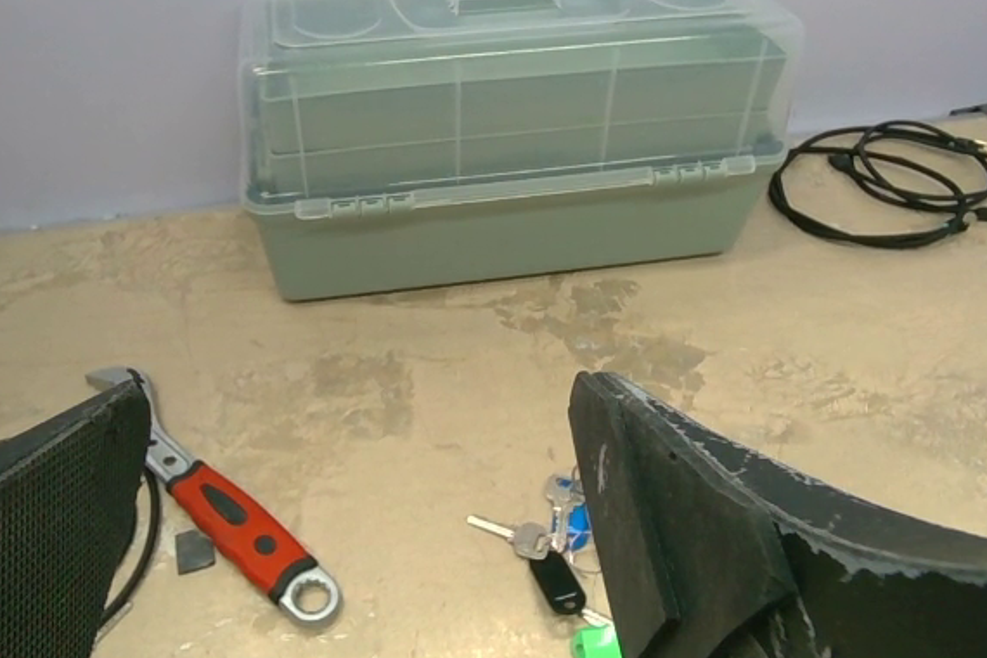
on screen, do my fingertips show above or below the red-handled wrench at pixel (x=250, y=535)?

In the picture, the fingertips are above the red-handled wrench at pixel (x=250, y=535).

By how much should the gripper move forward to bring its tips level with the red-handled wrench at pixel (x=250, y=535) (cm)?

The axial distance from the jaws to the red-handled wrench at pixel (x=250, y=535) is 9.2 cm.

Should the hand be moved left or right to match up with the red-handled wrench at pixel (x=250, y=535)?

Relative to the end effector, the red-handled wrench at pixel (x=250, y=535) falls on the left.

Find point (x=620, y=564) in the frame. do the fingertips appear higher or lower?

In the frame, the fingertips appear higher than point (x=620, y=564).

